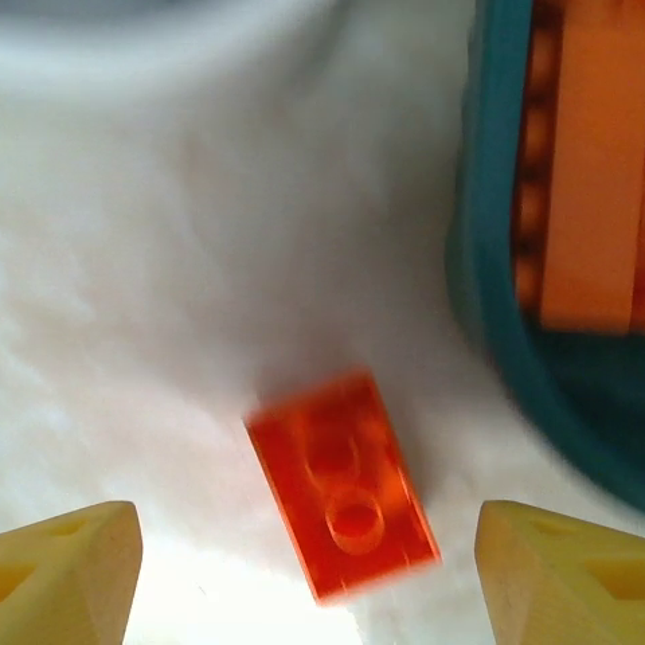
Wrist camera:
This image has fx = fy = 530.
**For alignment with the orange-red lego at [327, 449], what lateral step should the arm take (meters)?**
right by 0.005 m

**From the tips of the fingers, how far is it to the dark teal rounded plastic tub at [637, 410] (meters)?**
0.098 m

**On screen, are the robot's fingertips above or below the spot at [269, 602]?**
above

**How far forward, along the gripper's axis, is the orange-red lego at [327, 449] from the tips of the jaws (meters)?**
0.031 m

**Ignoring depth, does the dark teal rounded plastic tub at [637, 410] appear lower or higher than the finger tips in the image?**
higher

